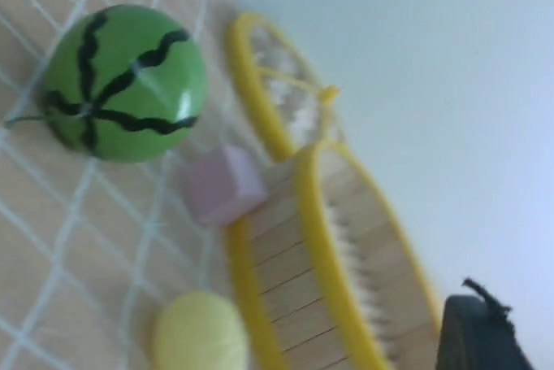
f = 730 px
To put the watermelon ball at the image centre by sliding the object itself, should it move right or left?
right
Cropping steadily from the right border, which object starts losing pixels first: the purple block at (227,191) or the watermelon ball?
the purple block
